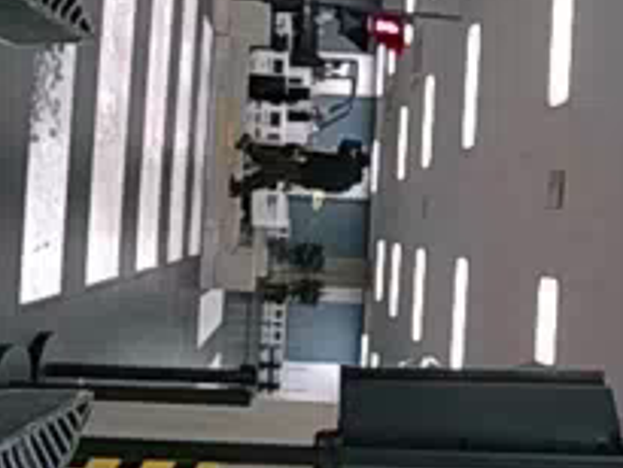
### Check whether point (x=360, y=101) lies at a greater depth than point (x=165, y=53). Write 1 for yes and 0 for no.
1

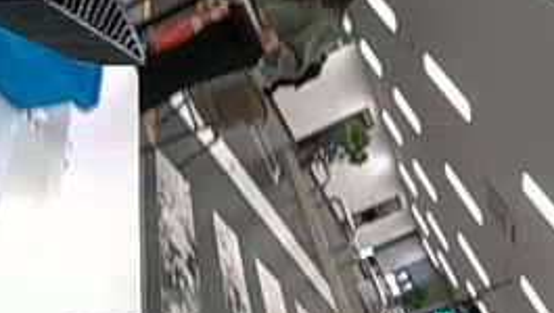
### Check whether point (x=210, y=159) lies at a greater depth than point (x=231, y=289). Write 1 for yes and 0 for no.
1

